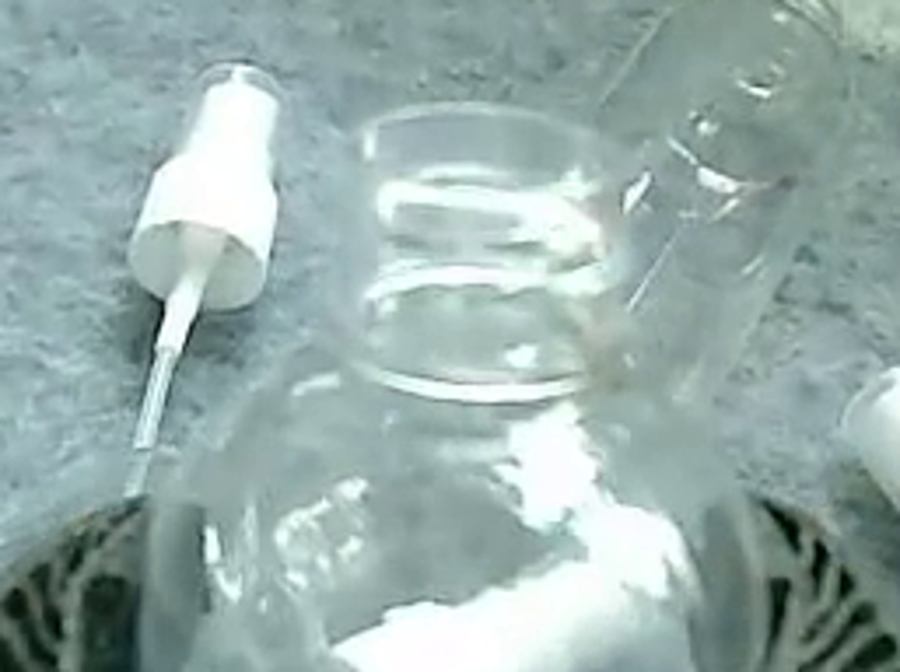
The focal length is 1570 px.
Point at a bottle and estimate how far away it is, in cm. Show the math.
Pixel: (453, 621)
Edge pixels: (148, 586), (754, 586)
Span in the image = 754 - 148 = 606 px
Real span: about 4.1 cm
Depth = focal length * real span / span in the image = 1570 * 4.1 / 606 = 10.6 cm
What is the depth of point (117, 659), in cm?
10.7
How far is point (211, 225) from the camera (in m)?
0.25
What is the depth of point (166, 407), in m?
0.25
